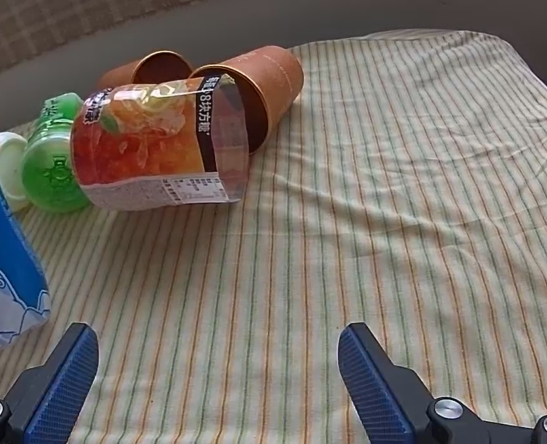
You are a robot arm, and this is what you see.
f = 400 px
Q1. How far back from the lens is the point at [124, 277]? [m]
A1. ~0.228m

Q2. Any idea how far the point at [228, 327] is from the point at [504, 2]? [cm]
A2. ~58.0cm

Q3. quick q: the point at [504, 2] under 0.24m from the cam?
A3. no

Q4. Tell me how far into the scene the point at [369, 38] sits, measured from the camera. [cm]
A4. ~39.2cm

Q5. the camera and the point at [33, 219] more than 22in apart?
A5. no

